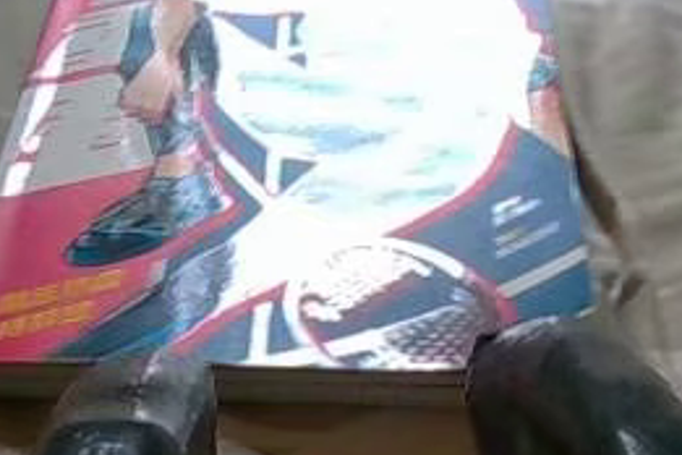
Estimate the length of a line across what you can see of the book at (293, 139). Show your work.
Actual size ≈ 14.9 cm
Edge pixels: (6, 139), (568, 139)
Size in the image = 568 - 6 = 562 px
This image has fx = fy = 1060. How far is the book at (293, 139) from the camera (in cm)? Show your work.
Distance from the camera = focal length × actual size / size in the image = 1060 × 14.9 / 562 = 28.1 cm
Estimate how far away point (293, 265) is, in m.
0.250
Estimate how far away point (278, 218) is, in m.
0.260
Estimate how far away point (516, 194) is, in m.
0.260
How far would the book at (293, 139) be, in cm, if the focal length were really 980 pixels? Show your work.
Distance from the camera = focal length × actual size / size in the image = 980 × 14.9 / 562 = 26.0 cm
